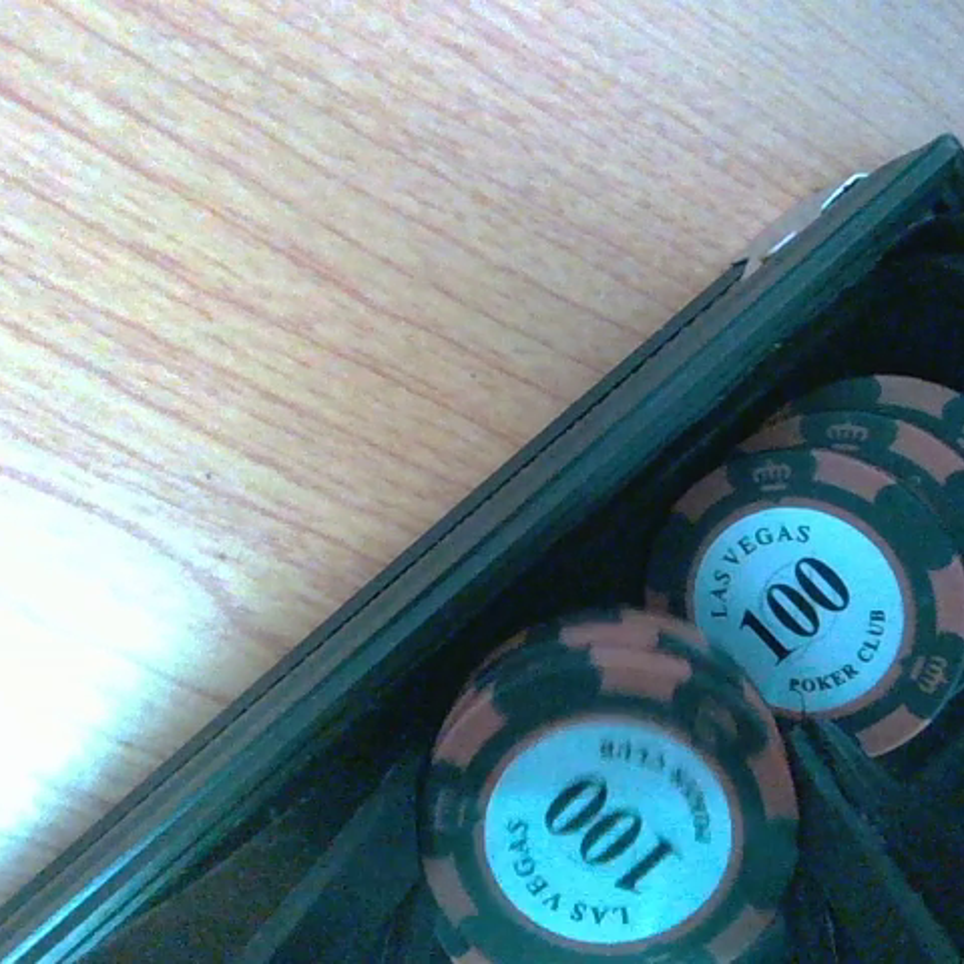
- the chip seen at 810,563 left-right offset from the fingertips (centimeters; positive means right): 2.4
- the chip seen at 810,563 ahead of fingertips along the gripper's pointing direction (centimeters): 1.0
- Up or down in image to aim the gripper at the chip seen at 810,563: up
